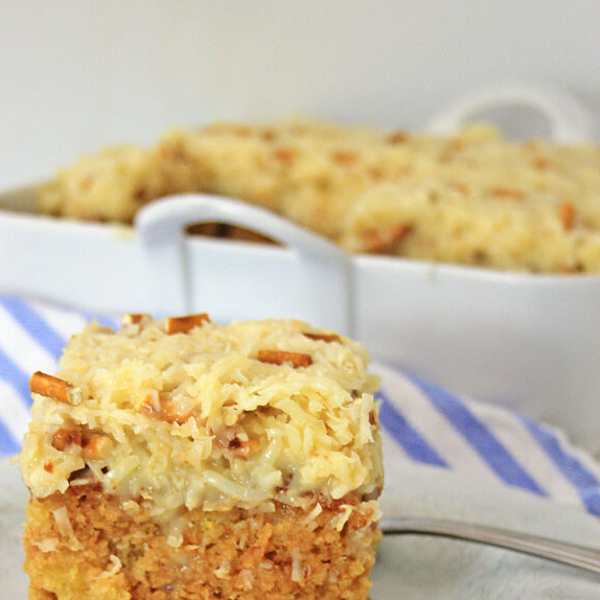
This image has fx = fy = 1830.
the ceramic dish handle seen at (x=218, y=209) distance to camera (centimeters)	46.9
the slice of cake seen at (x=203, y=490) distance to camera (centimeters)	34.9
point (x=51, y=501) distance to camera (centimeters)	35.3
the golden cake base seen at (x=198, y=577) distance to camera (centimeters)	36.1
point (x=124, y=7) distance to camera (centimeters)	61.5
point (x=257, y=513) distance to camera (centimeters)	35.2
point (x=138, y=77) distance from viewpoint (centimeters)	63.3
